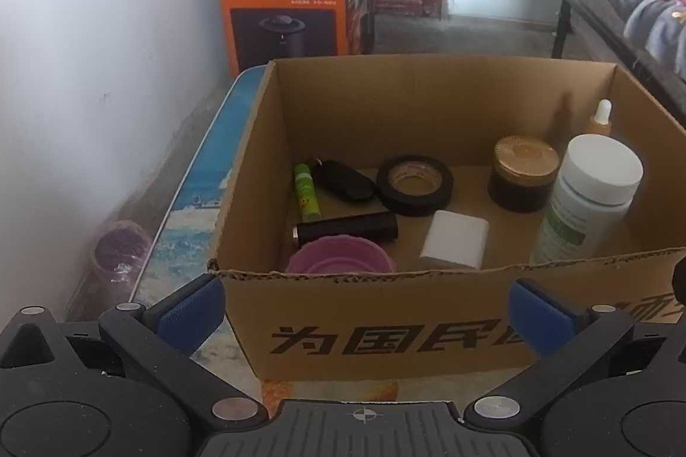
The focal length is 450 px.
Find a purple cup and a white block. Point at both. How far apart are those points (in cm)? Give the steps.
Purple cup: pixel (330, 252), depth ≈ 30.1 cm
White block: pixel (455, 242), depth ≈ 29.7 cm
Offset in the image plane ≈ 8.5 cm
Depth offset = 30.1 - 29.7 = 0.4 cm
Total distance = √(offset in the image plane² + depth offset²) = √(8.5² + 0.4²) = 8.5 cm
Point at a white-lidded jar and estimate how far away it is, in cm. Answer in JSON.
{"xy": [599, 175], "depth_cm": 22.7}
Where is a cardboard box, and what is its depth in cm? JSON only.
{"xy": [360, 111], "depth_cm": 36.3}
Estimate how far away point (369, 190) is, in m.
0.364
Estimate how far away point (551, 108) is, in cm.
36.7
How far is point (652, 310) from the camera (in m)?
0.215
